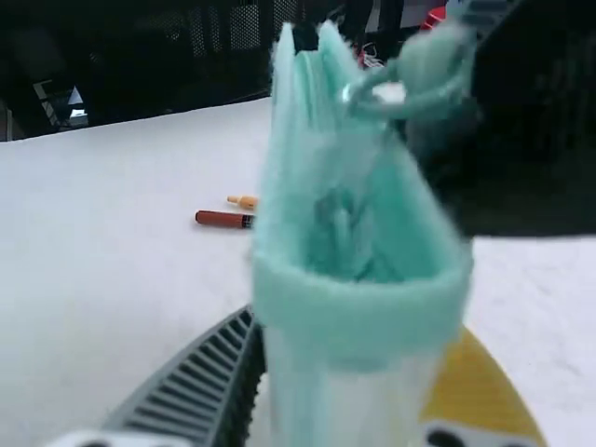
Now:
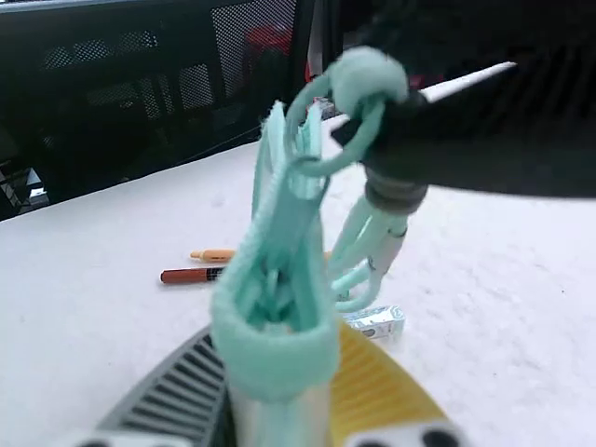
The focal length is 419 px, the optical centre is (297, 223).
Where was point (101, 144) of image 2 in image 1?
[144, 74]
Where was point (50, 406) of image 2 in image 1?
[78, 328]
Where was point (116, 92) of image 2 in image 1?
[166, 20]
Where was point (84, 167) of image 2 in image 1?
[124, 95]
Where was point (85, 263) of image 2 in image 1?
[121, 192]
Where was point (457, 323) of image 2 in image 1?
[496, 308]
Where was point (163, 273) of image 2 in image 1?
[198, 213]
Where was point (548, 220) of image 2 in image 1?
out of view
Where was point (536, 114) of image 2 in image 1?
on the gripper
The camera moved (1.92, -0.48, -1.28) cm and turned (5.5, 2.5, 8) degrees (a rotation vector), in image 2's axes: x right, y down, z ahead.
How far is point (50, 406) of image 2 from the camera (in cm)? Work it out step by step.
Match in image 1: (78, 328)
Lens distortion: small
Corrected for the turn = (78, 328) rotated by (-5.5, -2.5, -8) degrees = (67, 408)
Parallax in x = 67 − 50 = 17 px
Pixels from centre = 67 − 297 = -230 px
Depth = (focal length × move right − pixels from centre × move ahead) / parallax = (419 × 1.92 − (-230) × (-1.28)) / 17 = (804.48 − 294.4) / 17 = 510.08 / 17 = 30.0 cm
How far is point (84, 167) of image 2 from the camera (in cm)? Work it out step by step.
Match in image 1: (124, 95)
Lens distortion: small
Corrected for the turn = (124, 95) rotated by (-5.5, -2.5, -8) degrees = (93, 162)
Parallax in x = 93 − 84 = 9 px, too small to triangulate
Depth ≈ 65.1 cm
